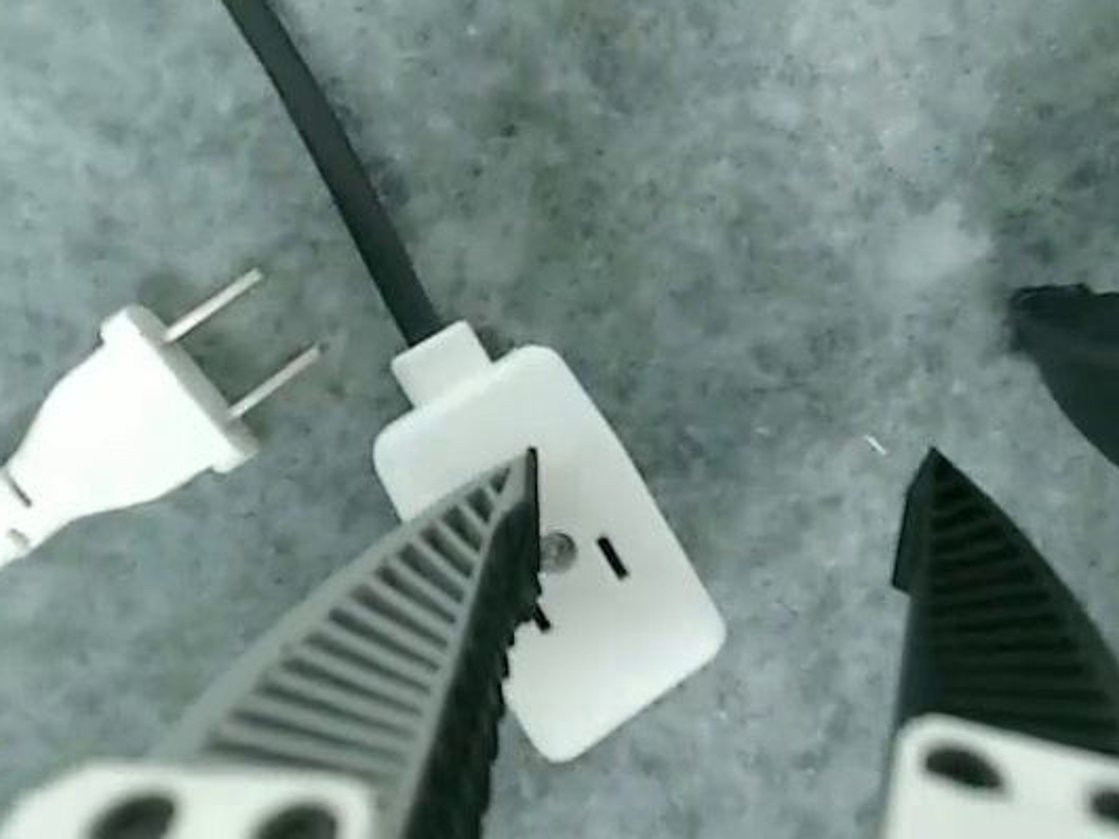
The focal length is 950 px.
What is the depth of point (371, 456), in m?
0.136
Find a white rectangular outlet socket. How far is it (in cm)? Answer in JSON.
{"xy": [629, 637], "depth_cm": 13.1}
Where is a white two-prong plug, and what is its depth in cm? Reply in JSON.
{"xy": [135, 422], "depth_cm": 12.0}
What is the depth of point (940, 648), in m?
0.088
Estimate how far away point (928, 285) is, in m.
0.160
